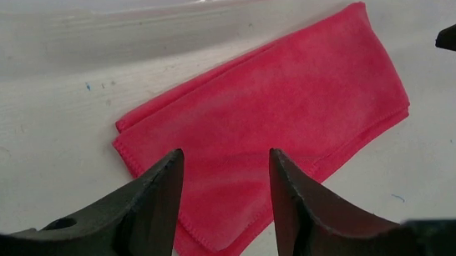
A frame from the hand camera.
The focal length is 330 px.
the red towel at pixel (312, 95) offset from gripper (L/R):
right: 7.8 centimeters
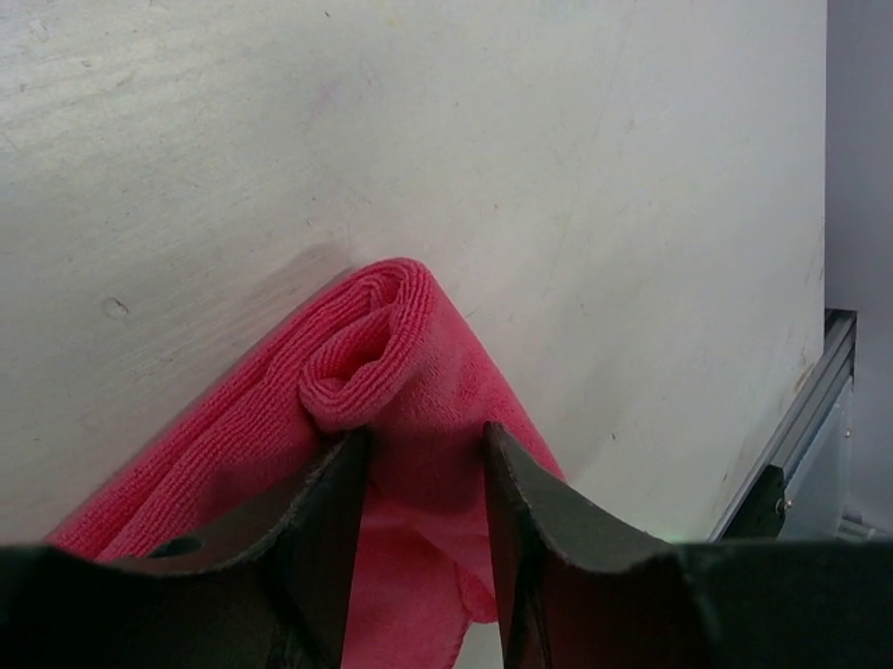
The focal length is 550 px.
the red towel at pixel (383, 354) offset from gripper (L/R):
left: 1.0 centimeters
